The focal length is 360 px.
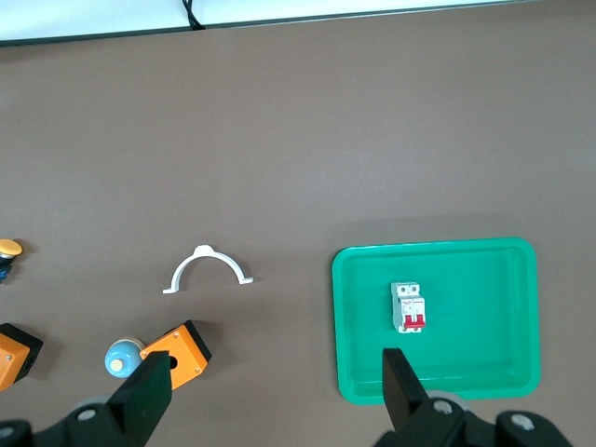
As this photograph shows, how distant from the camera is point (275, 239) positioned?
611 mm

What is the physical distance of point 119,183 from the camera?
2.010 ft

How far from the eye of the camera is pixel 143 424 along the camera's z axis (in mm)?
123

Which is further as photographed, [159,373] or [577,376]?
[577,376]

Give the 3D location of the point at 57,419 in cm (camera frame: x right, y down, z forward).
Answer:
(-42.8, 34.3, 62.9)

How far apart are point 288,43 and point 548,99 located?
44.2 cm

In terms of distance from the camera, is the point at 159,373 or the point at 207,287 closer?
the point at 159,373

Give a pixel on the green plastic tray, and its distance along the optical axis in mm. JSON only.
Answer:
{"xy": [521, 270], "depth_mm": 592}

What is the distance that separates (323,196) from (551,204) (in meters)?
0.383

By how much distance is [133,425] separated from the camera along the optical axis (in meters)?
0.116

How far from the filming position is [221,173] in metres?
0.609

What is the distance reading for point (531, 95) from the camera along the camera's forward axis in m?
0.593

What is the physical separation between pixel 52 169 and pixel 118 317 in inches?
11.00

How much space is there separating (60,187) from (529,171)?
79.6 cm

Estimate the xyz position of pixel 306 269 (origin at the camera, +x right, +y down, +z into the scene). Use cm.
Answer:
(1.1, 7.6, 61.2)

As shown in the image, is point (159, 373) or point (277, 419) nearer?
point (159, 373)

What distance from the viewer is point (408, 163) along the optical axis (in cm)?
60.2

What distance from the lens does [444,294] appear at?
1.998 ft
